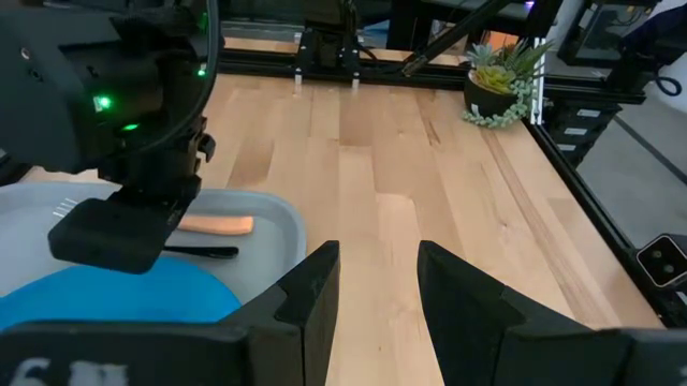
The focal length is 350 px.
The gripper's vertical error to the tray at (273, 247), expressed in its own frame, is 125 millimetres down.
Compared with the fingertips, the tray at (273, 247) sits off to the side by 91 millimetres left.
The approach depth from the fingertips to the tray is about 240 millimetres.
